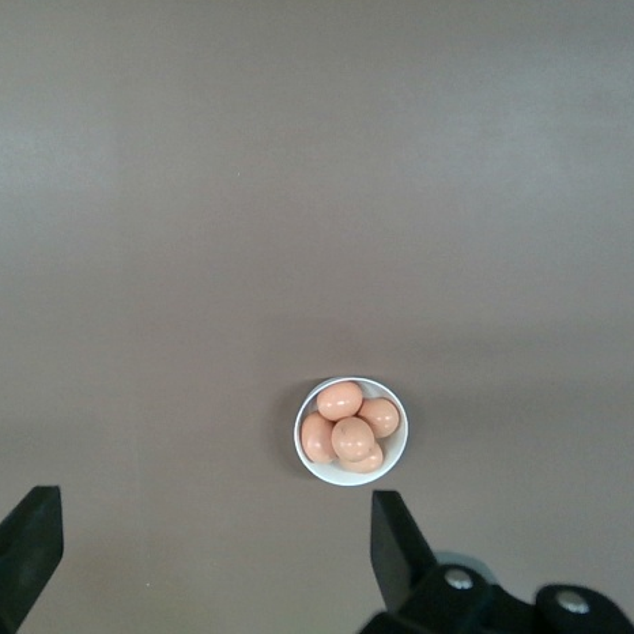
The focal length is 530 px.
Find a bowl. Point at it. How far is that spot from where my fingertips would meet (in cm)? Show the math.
Where the fingertips would meet: at (221, 501), depth ~ 16.4 cm
Bowl: at (393, 444), depth ~ 55.0 cm
Ahead = object depth - fingertip depth = 55.0 - 16.4 = 38.6 cm
Right of the fingertips ~ 15.5 cm
Down from the fingertips ~ 8.1 cm
Total distance = sqrt(ahead**2 + right**2 + down**2) = sqrt(38.6**2 + 15.5**2 + 8.1**2) = 42.4 cm
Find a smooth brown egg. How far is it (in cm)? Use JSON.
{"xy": [372, 463], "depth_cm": 54.0}
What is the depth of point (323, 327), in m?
0.569
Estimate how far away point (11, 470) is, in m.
0.586
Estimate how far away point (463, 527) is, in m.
0.606
